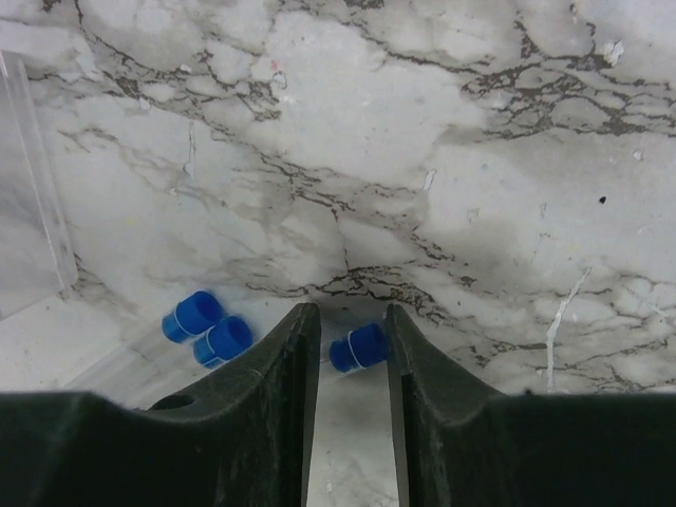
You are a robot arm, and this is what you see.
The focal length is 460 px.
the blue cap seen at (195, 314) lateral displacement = Left 5.0 centimeters
